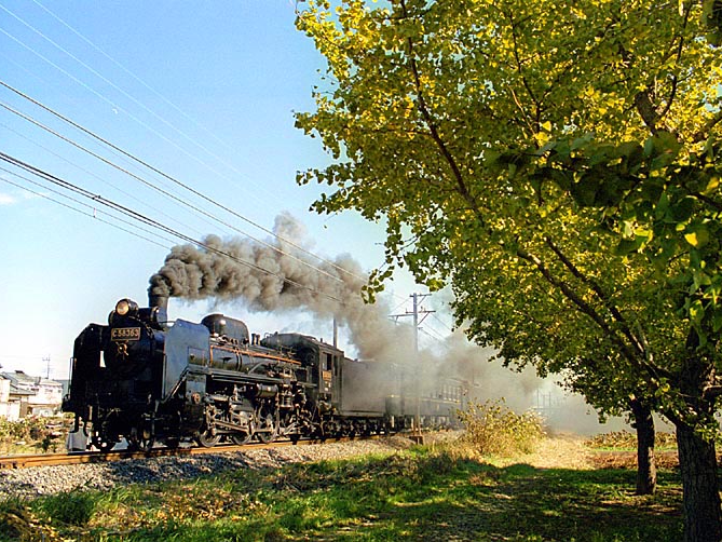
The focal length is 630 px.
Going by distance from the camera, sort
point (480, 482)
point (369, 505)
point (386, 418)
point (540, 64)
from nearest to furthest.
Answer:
point (540, 64) < point (369, 505) < point (480, 482) < point (386, 418)

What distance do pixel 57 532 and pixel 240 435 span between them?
12.3m

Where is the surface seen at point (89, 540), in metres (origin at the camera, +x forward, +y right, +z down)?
(7.76, -3.30, 3.27)

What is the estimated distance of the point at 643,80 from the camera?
6031 mm

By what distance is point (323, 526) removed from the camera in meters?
10.1

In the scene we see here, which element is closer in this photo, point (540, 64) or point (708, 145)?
point (708, 145)

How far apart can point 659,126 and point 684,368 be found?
11.8 ft

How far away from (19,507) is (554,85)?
337 inches

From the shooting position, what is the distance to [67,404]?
17.3 metres

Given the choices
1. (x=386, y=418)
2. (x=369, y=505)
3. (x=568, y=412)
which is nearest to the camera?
(x=369, y=505)

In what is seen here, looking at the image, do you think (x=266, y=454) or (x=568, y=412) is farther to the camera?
(x=568, y=412)

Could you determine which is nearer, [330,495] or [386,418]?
[330,495]

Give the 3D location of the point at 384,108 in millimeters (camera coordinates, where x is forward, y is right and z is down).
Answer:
(6203, 235, -1597)

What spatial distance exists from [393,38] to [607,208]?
3464 mm

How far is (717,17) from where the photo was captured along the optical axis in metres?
2.91

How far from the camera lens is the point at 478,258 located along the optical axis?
7656 millimetres

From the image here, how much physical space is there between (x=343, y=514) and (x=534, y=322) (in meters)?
4.71

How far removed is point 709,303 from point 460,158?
3953 mm

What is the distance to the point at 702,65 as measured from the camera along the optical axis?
687cm

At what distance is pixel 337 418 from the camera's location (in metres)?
26.3

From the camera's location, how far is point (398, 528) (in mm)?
10011

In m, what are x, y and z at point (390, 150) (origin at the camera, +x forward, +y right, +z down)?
(6.55, 0.30, -1.25)

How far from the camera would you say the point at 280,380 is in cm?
2150
